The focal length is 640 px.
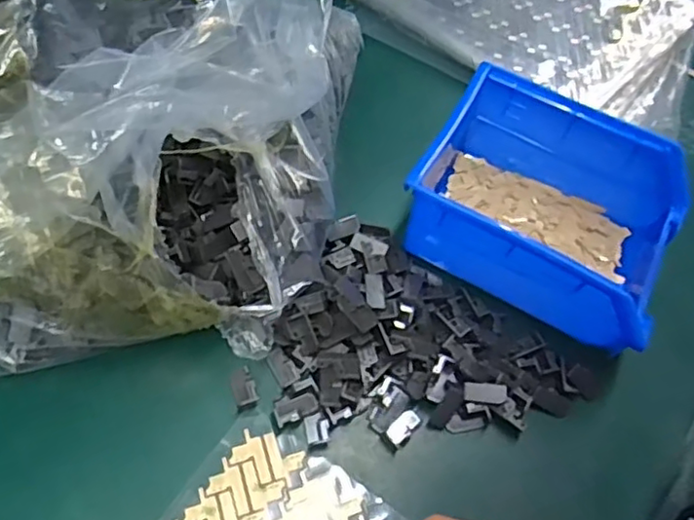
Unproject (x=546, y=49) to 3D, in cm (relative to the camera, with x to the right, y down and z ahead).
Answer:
(14.4, -15.3, 45.7)

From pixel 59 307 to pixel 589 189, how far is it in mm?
304

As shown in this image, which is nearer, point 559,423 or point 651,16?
point 559,423

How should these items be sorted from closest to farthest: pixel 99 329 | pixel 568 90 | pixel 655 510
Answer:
pixel 99 329
pixel 655 510
pixel 568 90

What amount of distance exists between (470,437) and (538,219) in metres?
0.14

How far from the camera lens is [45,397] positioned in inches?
12.16

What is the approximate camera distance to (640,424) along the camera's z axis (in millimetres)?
344

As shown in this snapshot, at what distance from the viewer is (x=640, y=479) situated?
333mm

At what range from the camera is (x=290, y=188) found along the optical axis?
0.30 m

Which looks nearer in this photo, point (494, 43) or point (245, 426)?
point (245, 426)

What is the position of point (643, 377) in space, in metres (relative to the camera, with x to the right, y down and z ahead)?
(0.159, 0.062, 0.354)

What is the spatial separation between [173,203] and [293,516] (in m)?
0.17

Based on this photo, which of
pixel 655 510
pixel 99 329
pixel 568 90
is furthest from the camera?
pixel 568 90

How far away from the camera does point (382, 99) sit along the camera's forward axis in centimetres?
44.1

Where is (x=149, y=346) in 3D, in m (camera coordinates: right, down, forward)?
(-0.103, 0.044, 0.332)

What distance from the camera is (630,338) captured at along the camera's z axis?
31.9cm

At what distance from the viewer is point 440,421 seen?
328mm

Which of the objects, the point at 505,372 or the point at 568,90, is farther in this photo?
the point at 568,90

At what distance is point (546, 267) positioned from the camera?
312 mm

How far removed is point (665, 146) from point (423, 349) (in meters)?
0.17

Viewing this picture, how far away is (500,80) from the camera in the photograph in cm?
36.0

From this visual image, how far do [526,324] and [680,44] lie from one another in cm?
28.9
